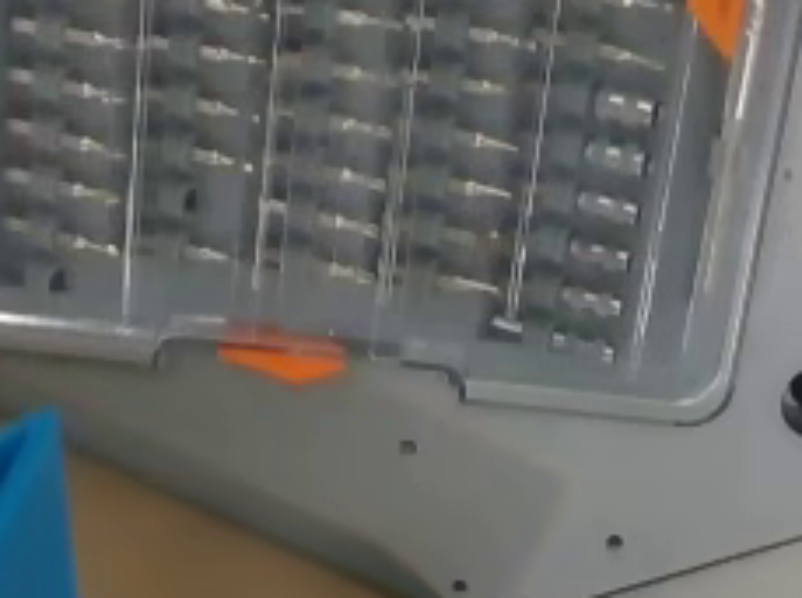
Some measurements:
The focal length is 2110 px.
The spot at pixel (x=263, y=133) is 0.7 in above the table.
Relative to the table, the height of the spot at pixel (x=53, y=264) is 0.7 in.
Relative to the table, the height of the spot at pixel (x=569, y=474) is 0.0 in.
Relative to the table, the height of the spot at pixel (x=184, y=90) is 0.7 in.
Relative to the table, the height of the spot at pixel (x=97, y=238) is 0.7 in.
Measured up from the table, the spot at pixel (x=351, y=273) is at 0.7 in.
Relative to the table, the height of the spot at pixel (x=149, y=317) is 0.7 in.
